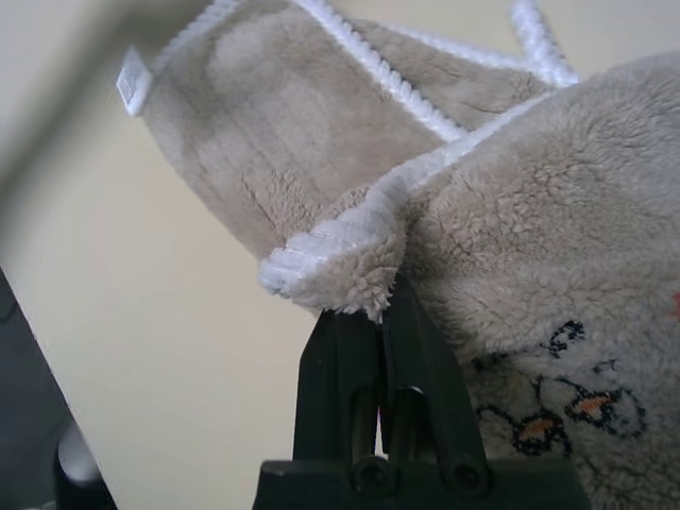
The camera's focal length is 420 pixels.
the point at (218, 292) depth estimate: 230 mm
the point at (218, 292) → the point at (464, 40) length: 176 mm
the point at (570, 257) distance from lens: 115 mm
